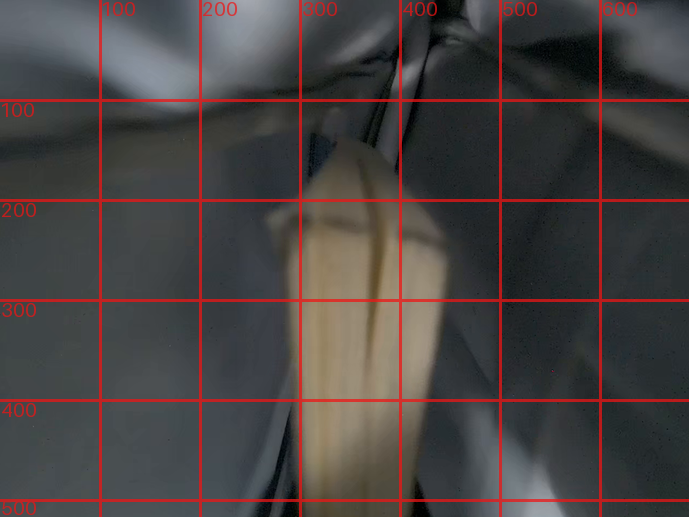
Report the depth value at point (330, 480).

Around 6.7 cm

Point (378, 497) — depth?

Around 6.8 cm

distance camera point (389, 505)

Around 7.1 cm

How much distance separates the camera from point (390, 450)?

Around 6.9 cm

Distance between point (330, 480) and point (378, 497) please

Around 0.9 cm

